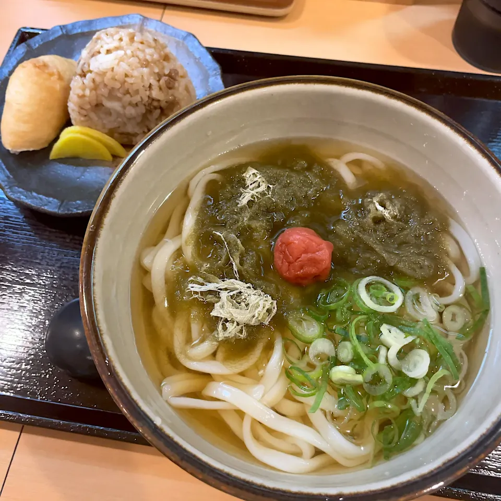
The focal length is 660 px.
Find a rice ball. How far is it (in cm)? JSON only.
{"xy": [127, 84], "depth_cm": 39.6}
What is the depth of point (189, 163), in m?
0.347
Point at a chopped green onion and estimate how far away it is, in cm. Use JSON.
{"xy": [482, 309], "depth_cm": 32.9}
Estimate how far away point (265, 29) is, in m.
0.489
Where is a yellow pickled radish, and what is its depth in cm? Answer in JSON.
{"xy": [97, 137], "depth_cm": 40.7}
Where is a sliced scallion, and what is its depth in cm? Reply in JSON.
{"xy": [443, 348], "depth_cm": 31.6}
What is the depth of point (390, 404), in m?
0.308
